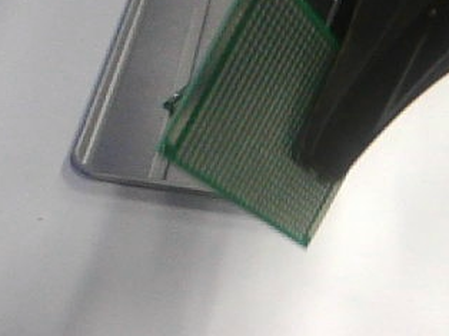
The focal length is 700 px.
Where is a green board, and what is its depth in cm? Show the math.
Location: (238, 116)
Opposite edges: (229, 198), (325, 26)
Apparent size = sqrt((325 - 229)**2 + (198 - 26)**2) = 197 px
Real size ~ 5.7 cm
Depth = focal length * real size / apparent size = 700 * 5.7 / 197 = 20.3 cm
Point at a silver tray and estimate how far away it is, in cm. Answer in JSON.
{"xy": [178, 5], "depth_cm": 52.9}
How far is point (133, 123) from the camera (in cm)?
44.6
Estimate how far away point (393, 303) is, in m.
0.39
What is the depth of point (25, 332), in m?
0.35
